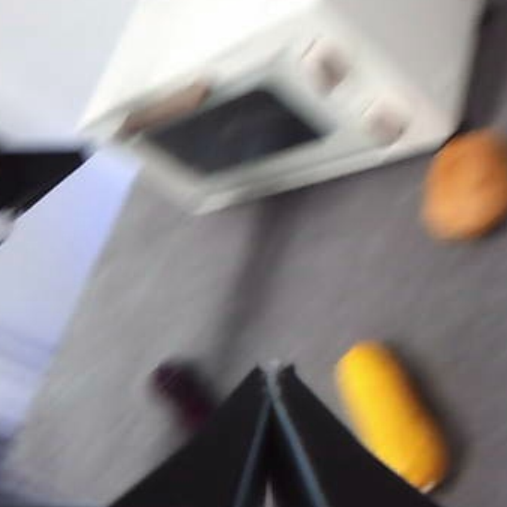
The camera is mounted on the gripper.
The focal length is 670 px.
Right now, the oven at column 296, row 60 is 443 millimeters from the gripper tips.
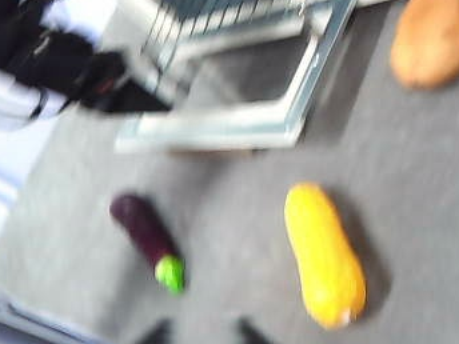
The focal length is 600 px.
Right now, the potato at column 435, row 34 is 402 millimeters from the gripper tips.
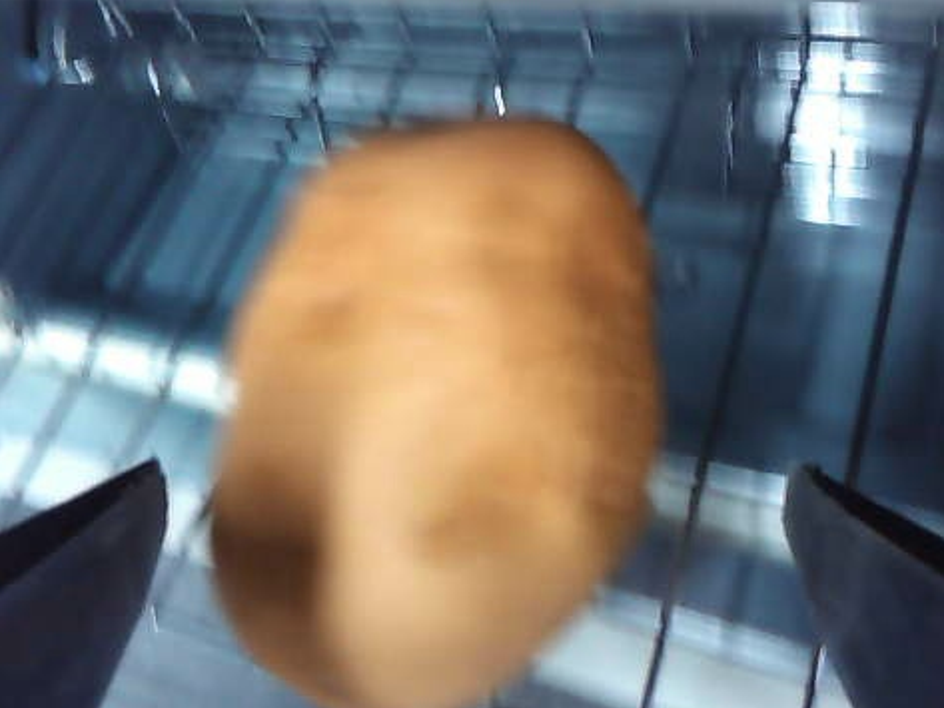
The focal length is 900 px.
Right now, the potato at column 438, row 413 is 38 millimeters from the gripper tips.
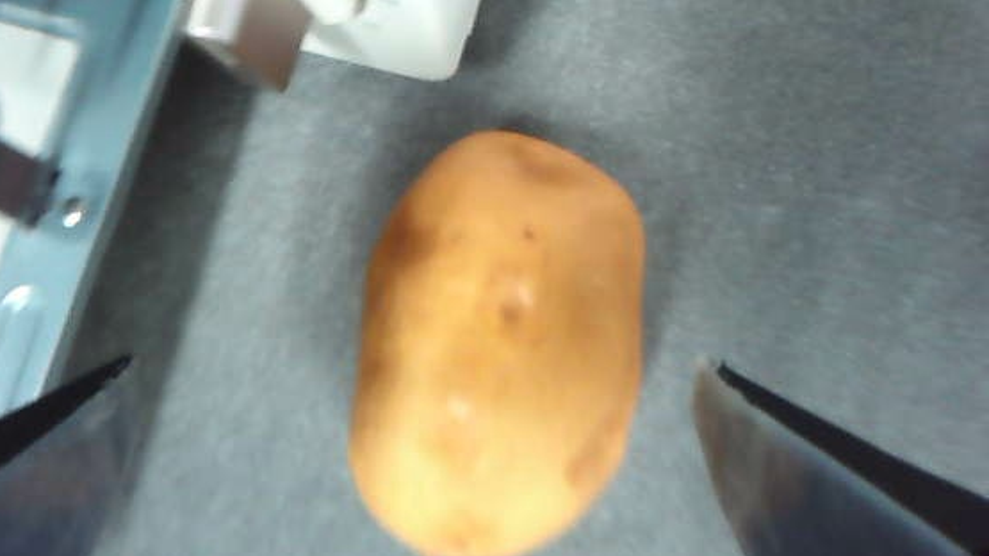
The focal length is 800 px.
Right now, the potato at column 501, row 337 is 32 millimeters from the gripper tips.
